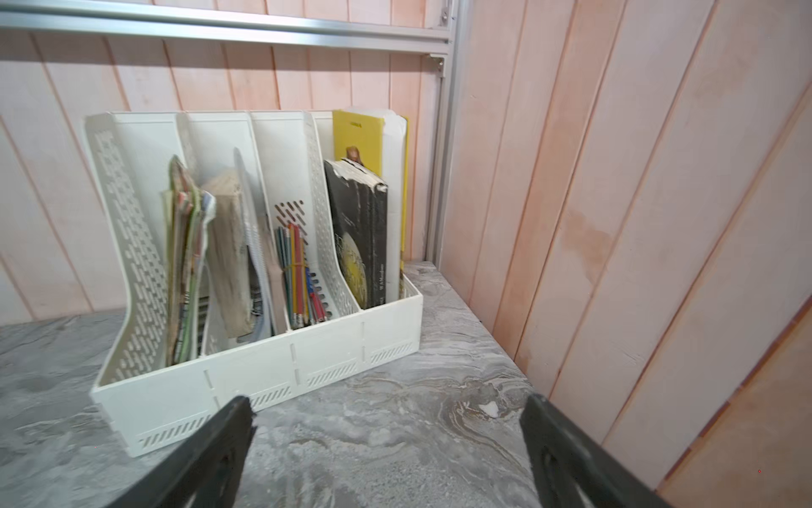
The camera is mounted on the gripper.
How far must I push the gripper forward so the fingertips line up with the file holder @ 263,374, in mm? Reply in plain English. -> Counting only the direction the gripper points, the file holder @ 263,374 is ahead of the jaw tips by 143 mm.
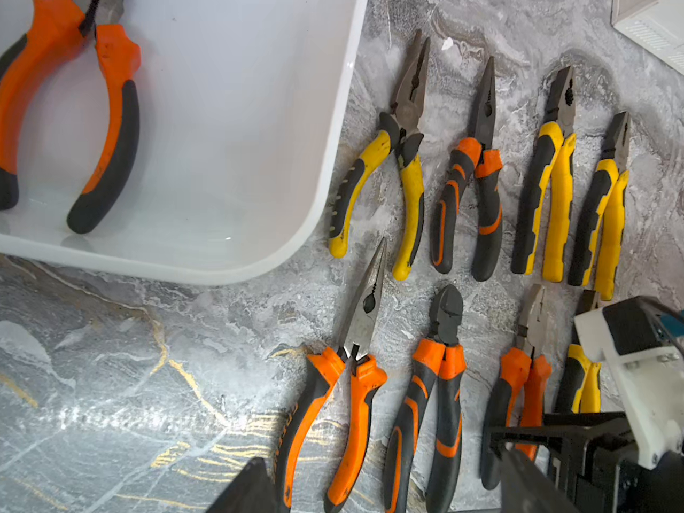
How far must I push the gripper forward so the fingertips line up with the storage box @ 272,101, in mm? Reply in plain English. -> Counting only the direction the gripper points, the storage box @ 272,101 is ahead of the jaw tips by 169 mm.
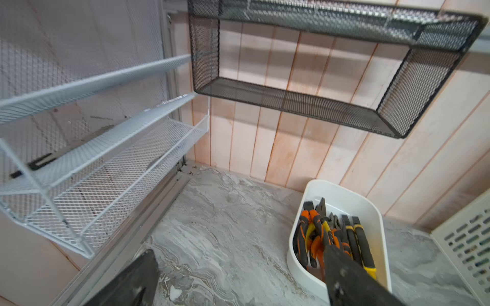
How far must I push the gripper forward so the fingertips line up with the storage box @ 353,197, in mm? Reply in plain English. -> Counting only the direction the gripper points, the storage box @ 353,197 is ahead of the jaw tips by 269 mm.
